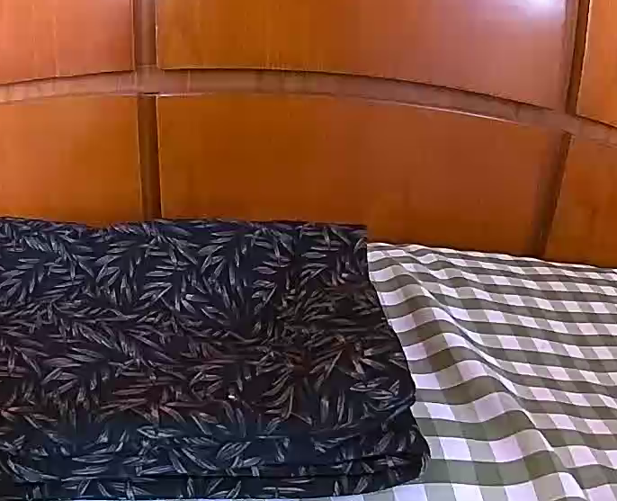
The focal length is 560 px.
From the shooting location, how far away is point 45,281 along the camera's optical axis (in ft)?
1.04

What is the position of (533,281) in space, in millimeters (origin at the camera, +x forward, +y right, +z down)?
(468, 202, 18)

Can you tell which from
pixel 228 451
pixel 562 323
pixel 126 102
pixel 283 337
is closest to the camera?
pixel 228 451

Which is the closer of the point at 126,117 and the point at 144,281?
the point at 144,281

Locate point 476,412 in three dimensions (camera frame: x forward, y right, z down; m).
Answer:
(0.286, 0.094, 0.084)

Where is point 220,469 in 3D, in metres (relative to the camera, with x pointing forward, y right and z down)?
(0.210, -0.035, 0.088)

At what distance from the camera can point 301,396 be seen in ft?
0.71

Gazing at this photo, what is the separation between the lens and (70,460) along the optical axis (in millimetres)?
190

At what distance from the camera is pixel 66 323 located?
260mm

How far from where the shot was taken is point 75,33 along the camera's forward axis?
0.46m

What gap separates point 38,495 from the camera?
0.20m

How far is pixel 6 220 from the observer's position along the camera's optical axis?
1.186 feet

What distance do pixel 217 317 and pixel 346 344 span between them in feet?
0.30

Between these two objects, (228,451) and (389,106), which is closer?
(228,451)

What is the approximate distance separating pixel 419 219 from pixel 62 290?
1.175 feet

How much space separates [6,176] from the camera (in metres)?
0.51

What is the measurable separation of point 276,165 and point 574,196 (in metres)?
0.31

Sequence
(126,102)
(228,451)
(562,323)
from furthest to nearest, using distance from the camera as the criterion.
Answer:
1. (126,102)
2. (562,323)
3. (228,451)

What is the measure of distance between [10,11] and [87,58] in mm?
96

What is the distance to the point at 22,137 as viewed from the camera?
49.6 centimetres

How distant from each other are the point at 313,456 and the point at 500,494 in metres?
0.10

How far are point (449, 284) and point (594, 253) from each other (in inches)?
9.85

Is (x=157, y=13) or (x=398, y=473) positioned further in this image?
(x=157, y=13)
